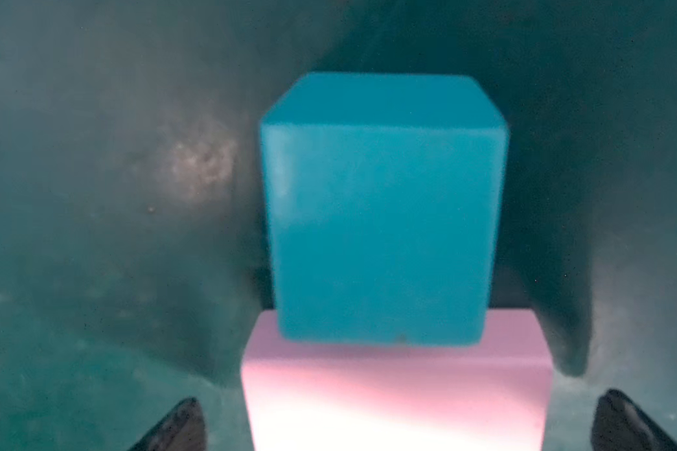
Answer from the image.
First claim: the teal cube seen at (381,148) is nearer the camera than the pink wooden brick seen at (347,407). Second claim: the pink wooden brick seen at (347,407) is nearer the camera than the teal cube seen at (381,148). Which is false, the first claim or the second claim? -> The second claim
If two balls were rolled at equal speed straight from the camera, one to the teal cube seen at (381,148) and one to the pink wooden brick seen at (347,407), which object would be hit first, the teal cube seen at (381,148) or the pink wooden brick seen at (347,407)? -> The teal cube
